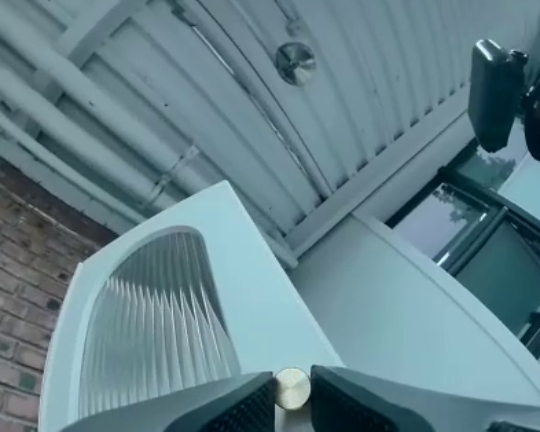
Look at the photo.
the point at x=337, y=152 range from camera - 62.3 inches
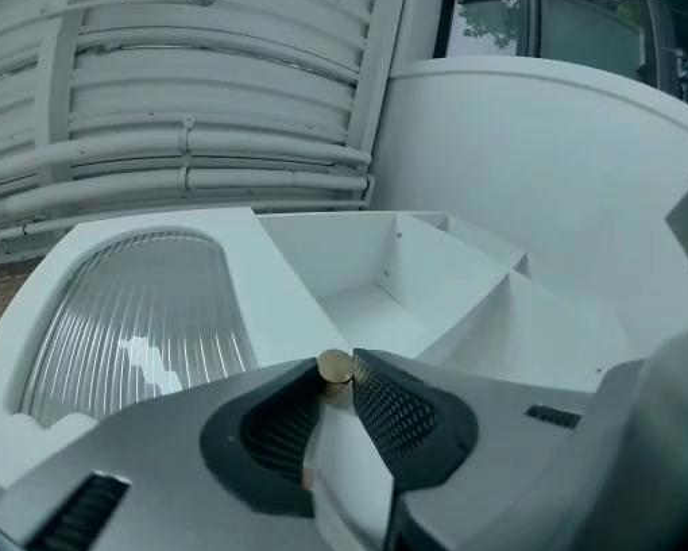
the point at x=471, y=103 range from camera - 27.9 inches
